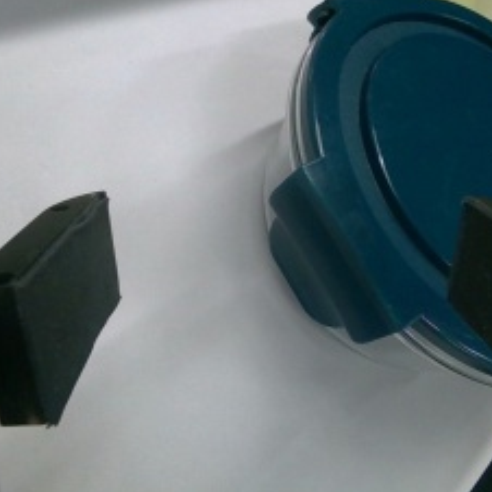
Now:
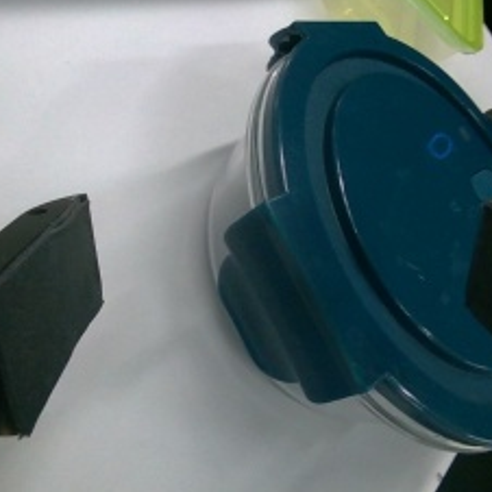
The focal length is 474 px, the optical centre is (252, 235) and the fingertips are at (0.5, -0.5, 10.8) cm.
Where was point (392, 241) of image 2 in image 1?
[432, 195]
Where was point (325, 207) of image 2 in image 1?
[361, 167]
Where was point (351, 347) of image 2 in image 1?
[386, 290]
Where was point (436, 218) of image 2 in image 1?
[480, 170]
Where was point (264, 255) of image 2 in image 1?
[304, 215]
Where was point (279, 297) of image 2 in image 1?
[323, 249]
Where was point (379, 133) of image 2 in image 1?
[419, 93]
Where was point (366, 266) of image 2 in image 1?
[406, 218]
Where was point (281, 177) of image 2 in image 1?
[317, 143]
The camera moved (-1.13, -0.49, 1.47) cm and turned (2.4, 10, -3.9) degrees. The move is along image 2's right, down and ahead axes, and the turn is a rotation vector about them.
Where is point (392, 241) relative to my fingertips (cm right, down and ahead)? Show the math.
In image 1: (432, 195)
Lens distortion: small
Without the rotation = (432, 195) rotated by (-2.4, -10, 3.9) degrees = (344, 225)
Disparity in x = 344 - 392 = -48 px
Pixels from centre = 344 - 252 = 92 px
Depth = (focal length * move right - pixels from centre * move ahead) / disparity = (474 * (-1.13) - 92 * 1.47) / (-48) = (-535.62 - 135.24) / (-48) = -670.86 / (-48) = 14.0 cm
Right of the camera = (x - centre x) * depth / focal length = (392 - 252) * 14.0 / 474 = 4.1 cm
Down from the camera = (y - centre y) * depth / focal length = (241 - 235) * 14.0 / 474 = 0.2 cm
Offset = (right, down, depth) - fingertips = (4.1, 0.2, 14.0) - (0.5, -0.5, 10.8) = (3.6, 0.7, 3.2) cm
Would closing now pinch that exact spot? no
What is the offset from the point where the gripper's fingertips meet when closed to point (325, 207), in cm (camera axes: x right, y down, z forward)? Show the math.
In image 1: (361, 167)
Lens distortion: small
Without the rotation = (361, 167) rotated by (-2.4, -10, 3.9) degrees = (280, 193)
Disparity in x = 280 - 325 = -45 px
Pixels from centre = 280 - 252 = 28 px
Depth = (focal length * move right - pixels from centre * move ahead) / disparity = (474 * (-1.13) - 28 * 1.47) / (-45) = (-535.62 - 41.16) / (-45) = -576.78 / (-45) = 12.8 cm
Right of the camera = (x - centre x) * depth / focal length = (325 - 252) * 12.8 / 474 = 2.0 cm
Down from the camera = (y - centre y) * depth / focal length = (207 - 235) * 12.8 / 474 = -0.8 cm
Offset = (right, down, depth) - fingertips = (2.0, -0.8, 12.8) - (0.5, -0.5, 10.8) = (1.5, -0.3, 2.0) cm
Would closing now pinch that exact spot? no
